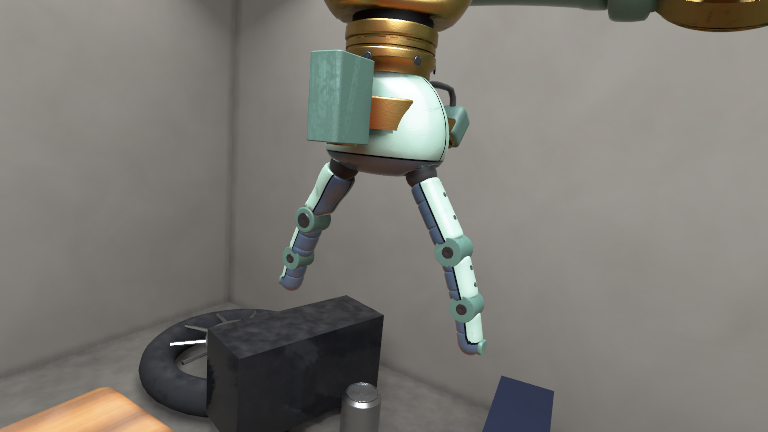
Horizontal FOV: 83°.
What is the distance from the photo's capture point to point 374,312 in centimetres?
158.7

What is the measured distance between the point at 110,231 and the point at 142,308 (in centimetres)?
40.2

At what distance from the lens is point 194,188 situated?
2.103m

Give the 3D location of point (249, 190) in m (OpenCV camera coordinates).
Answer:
(-0.683, -0.130, 2.214)

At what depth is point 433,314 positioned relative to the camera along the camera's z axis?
1.733m

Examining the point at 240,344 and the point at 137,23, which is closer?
the point at 240,344

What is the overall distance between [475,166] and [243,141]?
1227 mm

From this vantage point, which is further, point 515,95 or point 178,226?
point 178,226

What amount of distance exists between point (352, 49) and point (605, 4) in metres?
0.251

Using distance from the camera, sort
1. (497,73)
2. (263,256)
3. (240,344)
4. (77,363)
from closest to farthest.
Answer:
1. (240,344)
2. (497,73)
3. (77,363)
4. (263,256)

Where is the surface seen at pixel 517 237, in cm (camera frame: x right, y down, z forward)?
(46.6, 7.5, 152.1)

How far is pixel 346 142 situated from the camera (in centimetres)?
15.4

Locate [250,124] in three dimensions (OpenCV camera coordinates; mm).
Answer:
(-660, -453, 2156)

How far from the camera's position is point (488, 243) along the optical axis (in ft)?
5.182

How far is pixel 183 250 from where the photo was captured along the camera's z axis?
2112 millimetres

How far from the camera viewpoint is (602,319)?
1.407 m

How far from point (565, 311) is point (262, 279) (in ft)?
4.779

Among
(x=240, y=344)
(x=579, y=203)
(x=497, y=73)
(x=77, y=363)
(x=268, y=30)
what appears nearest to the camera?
(x=240, y=344)

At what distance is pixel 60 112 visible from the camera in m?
1.582

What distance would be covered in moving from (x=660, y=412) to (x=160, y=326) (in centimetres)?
203.9

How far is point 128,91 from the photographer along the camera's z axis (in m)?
1.767

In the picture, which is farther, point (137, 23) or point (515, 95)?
point (137, 23)

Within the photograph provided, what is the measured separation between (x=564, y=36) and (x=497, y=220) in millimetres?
630
